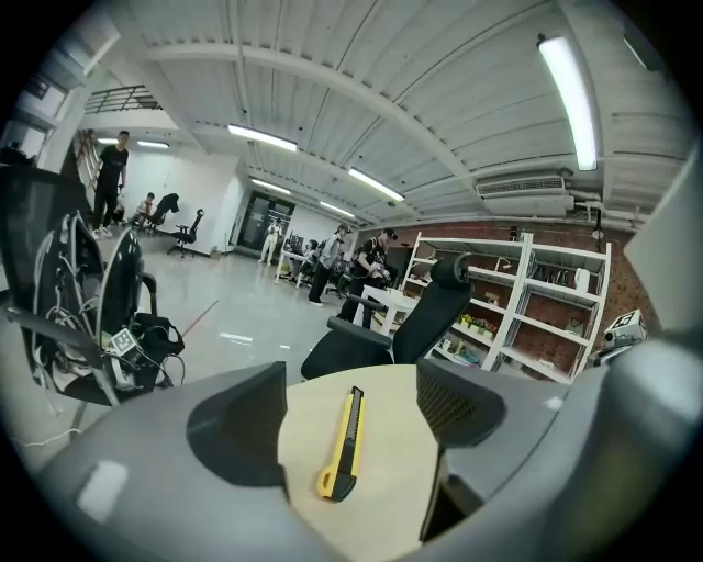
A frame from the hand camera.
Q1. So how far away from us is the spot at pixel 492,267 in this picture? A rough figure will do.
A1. 221 cm

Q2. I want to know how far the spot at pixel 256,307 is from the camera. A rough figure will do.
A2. 206 cm

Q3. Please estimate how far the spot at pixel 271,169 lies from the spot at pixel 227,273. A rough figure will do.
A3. 320 cm

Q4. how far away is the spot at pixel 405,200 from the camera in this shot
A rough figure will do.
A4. 382 cm

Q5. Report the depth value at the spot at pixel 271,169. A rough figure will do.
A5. 394 cm

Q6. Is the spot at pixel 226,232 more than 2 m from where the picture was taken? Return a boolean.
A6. True

